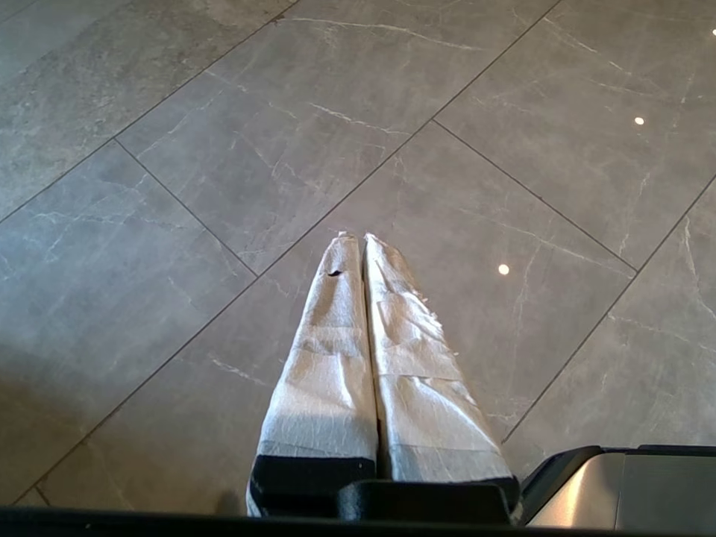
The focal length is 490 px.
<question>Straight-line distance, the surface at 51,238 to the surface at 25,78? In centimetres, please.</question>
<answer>approx 34.7 cm</answer>
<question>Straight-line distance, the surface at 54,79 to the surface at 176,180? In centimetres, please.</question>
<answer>approx 33.3 cm</answer>
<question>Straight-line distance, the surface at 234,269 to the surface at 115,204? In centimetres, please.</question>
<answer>approx 23.2 cm</answer>
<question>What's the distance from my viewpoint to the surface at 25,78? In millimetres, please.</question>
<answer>It's about 836 mm away.</answer>
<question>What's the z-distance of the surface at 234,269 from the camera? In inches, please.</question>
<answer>Close to 28.5 in.</answer>
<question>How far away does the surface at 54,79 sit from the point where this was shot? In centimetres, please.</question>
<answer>Estimated at 84.0 cm.</answer>
